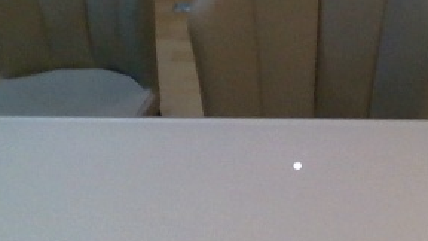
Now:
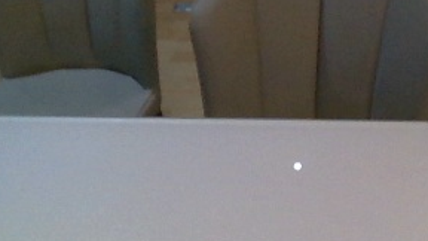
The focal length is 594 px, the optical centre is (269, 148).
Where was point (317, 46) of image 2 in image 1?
[316, 46]
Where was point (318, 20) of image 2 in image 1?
[317, 19]
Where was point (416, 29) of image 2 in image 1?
[415, 27]
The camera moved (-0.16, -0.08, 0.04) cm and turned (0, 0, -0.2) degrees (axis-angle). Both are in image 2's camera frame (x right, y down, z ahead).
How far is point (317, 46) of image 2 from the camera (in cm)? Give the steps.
Same point in image 1: (316, 46)
Lens distortion: small
Without the rotation = (316, 46) rotated by (0, 0, 0.2) degrees = (316, 46)
Shift in x = 316 - 317 = -1 px, too small to triangulate
Depth ≈ 105.0 cm
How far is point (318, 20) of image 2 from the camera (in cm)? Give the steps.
Same point in image 1: (317, 19)
Lens distortion: small
Without the rotation = (317, 19) rotated by (0, 0, 0.2) degrees = (317, 19)
Shift in x = 317 - 318 = -1 px, too small to triangulate
Depth ≈ 104.0 cm
